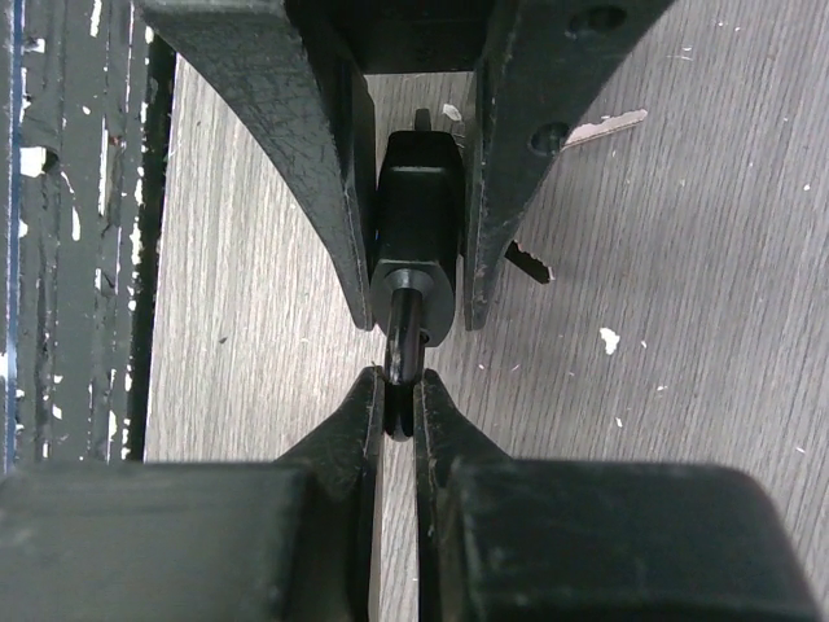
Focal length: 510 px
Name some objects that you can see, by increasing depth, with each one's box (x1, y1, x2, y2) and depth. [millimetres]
1. white paint chip: [563, 109, 648, 149]; 179 mm
2. white paint chip: [600, 328, 620, 355]; 188 mm
3. white paint chip: [130, 216, 142, 266]; 217 mm
4. white paint chip: [19, 146, 47, 178]; 219 mm

